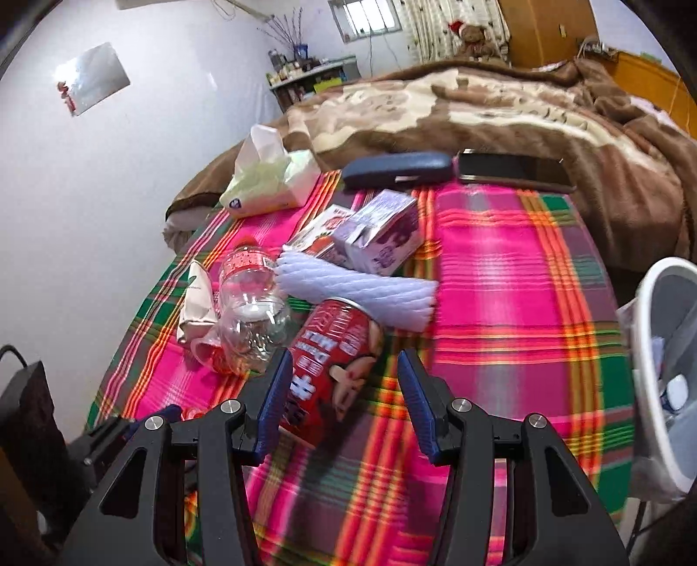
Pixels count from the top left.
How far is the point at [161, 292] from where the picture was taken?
34.3 cm
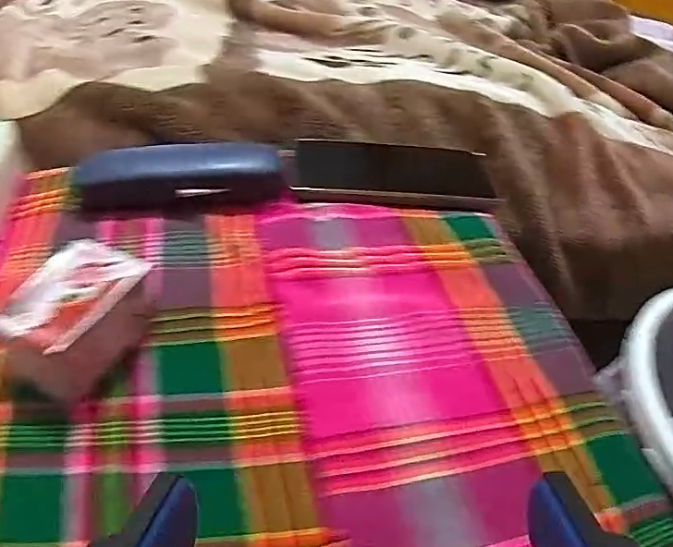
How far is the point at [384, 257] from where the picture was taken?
33.8 cm
